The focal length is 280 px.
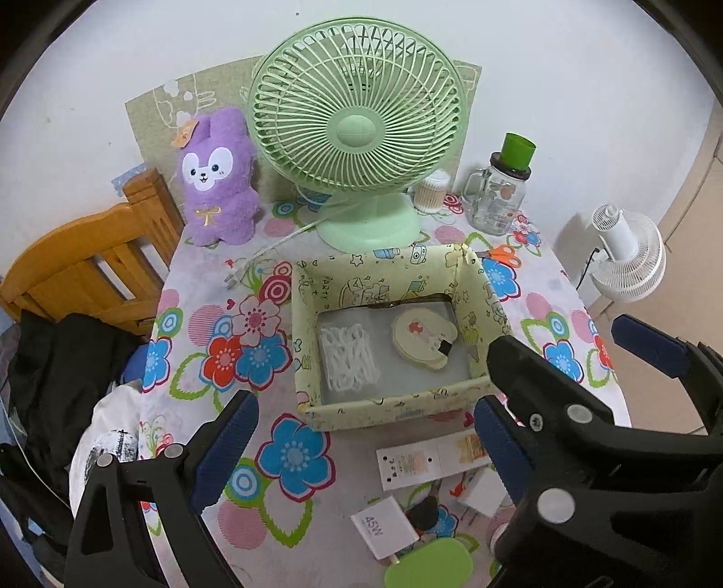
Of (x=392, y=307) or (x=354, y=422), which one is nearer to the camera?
(x=354, y=422)

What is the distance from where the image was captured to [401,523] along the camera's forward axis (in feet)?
0.671

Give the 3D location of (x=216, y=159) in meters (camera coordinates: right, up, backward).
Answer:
(-0.216, 0.228, -0.315)

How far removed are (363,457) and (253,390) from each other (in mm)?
145

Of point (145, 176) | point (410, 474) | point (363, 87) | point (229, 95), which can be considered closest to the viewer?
point (363, 87)

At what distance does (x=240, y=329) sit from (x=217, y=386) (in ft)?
0.266

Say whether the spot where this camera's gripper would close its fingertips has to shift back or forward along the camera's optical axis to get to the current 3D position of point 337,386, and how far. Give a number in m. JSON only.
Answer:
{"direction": "forward", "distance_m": 0.149}

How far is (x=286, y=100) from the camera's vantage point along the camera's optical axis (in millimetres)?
183

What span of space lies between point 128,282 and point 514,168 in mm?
843

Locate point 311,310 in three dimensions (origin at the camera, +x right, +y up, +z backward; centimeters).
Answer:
(-5.5, 0.5, -28.4)

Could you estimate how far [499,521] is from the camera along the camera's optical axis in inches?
8.61

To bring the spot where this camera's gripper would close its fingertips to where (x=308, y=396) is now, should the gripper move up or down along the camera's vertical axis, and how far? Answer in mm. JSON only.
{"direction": "down", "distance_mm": 27}

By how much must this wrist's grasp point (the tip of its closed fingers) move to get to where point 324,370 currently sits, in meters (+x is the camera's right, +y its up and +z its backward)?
(-0.043, -0.024, -0.163)

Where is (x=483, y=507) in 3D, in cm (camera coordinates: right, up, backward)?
(11.9, -19.1, -21.1)

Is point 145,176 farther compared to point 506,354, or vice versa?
point 145,176

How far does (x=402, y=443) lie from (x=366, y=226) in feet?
1.023

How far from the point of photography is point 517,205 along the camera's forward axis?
392mm

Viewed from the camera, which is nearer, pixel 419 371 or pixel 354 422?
pixel 354 422

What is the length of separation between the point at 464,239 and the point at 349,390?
1.072ft

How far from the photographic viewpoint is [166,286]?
0.372 m

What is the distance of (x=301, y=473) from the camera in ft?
0.817

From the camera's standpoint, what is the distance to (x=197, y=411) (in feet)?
0.900

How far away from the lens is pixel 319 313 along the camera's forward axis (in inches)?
13.19

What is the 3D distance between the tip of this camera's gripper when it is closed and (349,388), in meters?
0.152

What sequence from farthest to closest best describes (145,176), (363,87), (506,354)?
(145,176) > (363,87) > (506,354)

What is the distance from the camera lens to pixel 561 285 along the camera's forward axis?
404mm

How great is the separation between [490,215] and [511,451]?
1.455 ft
